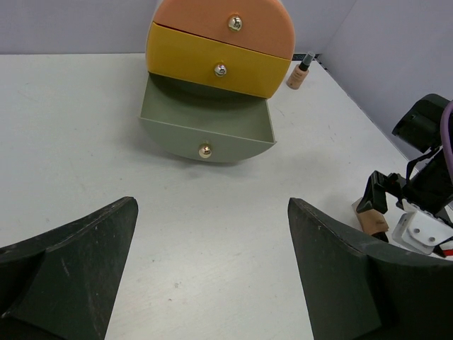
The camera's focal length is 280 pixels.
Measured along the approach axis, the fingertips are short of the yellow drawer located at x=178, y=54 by 32.6 centimetres.
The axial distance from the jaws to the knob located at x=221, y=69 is 32.0 centimetres.
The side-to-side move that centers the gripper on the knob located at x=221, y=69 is 0.3 centimetres right.
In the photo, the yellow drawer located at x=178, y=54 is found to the left of the gripper.
